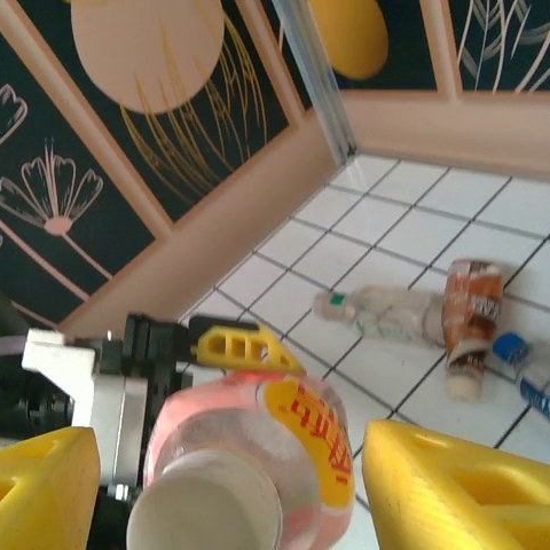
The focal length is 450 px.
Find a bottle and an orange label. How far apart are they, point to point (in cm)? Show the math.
Bottle: at (249, 461), depth ≈ 10.4 cm
Orange label: at (292, 403), depth ≈ 13.5 cm
Offset across the image ≈ 1.6 cm
Depth offset = 13.5 - 10.4 = 3.1 cm
Total distance = sqrt(offset across the image^2 + depth offset^2) = sqrt(1.6^2 + 3.1^2) = 3.5 cm
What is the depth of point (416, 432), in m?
0.082
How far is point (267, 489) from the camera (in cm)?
9.5
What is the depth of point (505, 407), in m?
0.459
